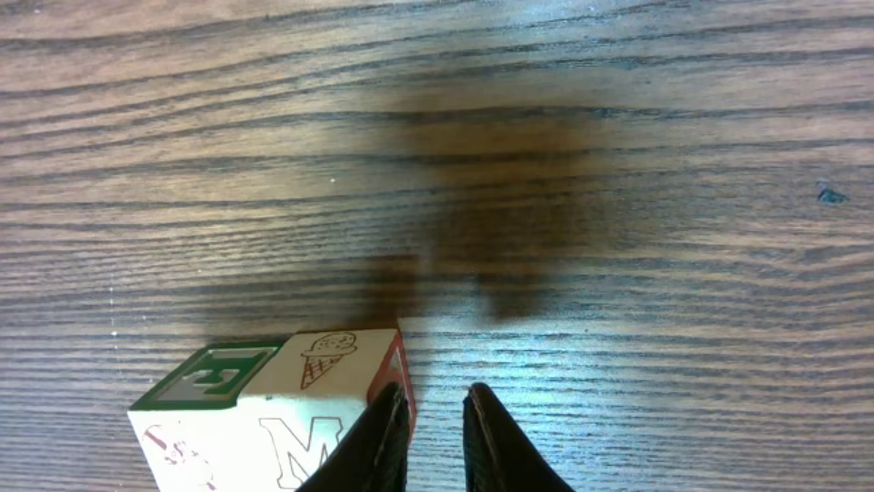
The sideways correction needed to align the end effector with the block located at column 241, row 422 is 0.04 m to the left.
